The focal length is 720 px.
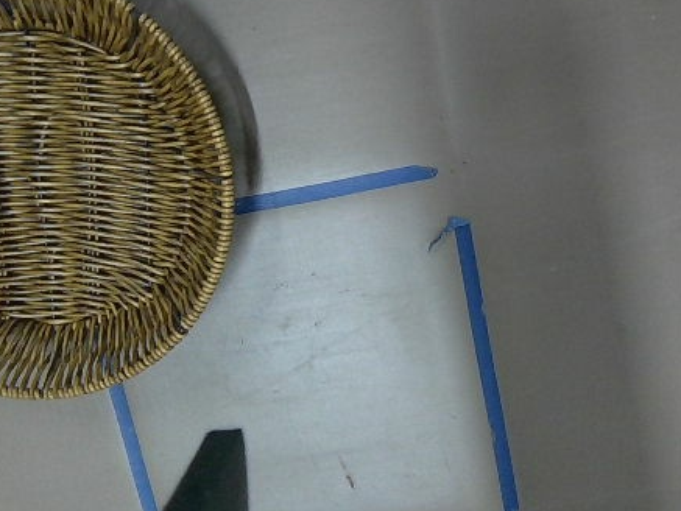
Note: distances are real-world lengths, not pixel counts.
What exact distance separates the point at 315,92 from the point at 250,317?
14.5cm

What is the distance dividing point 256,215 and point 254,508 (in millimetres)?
197

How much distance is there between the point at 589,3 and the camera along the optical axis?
0.392 metres

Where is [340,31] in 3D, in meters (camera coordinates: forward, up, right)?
(0.411, 0.129, 0.000)

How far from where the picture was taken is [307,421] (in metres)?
0.473

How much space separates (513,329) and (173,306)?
20.7cm

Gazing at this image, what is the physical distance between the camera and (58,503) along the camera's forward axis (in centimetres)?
50.6

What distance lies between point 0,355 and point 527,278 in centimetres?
32.9

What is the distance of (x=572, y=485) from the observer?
465 millimetres

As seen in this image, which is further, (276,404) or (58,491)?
(58,491)

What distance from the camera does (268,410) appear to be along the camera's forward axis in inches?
18.65

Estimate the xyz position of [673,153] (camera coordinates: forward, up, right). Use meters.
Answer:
(0.407, 0.060, 0.195)

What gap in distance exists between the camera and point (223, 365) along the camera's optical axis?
0.469 meters

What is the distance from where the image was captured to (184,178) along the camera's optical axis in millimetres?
436

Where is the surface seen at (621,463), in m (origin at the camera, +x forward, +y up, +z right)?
(0.458, -0.133, 0.179)

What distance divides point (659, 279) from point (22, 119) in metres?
0.394

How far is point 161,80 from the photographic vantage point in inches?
16.35

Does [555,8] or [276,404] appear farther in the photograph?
[276,404]

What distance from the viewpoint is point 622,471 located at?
1.505ft

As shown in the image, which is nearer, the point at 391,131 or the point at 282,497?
the point at 391,131

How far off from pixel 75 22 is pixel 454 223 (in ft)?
0.808

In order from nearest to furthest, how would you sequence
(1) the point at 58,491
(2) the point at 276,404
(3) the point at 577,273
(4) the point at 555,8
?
(4) the point at 555,8
(3) the point at 577,273
(2) the point at 276,404
(1) the point at 58,491

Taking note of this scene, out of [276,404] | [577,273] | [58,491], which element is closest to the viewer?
[577,273]
